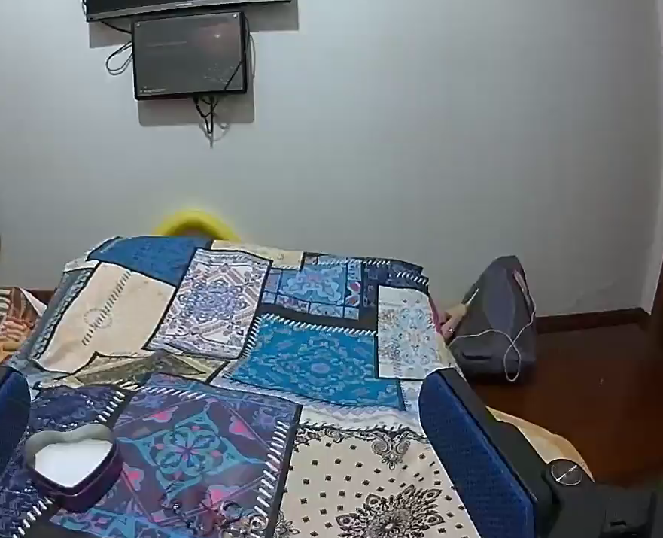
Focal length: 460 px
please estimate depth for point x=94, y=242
Roughly 163.7 centimetres.
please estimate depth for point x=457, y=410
Roughly 11.2 centimetres.
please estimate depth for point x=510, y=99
Roughly 158.6 centimetres.
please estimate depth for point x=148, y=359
Roughly 64.3 centimetres.
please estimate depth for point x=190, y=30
Roughly 134.4 centimetres.
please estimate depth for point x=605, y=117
Roughly 163.7 centimetres.
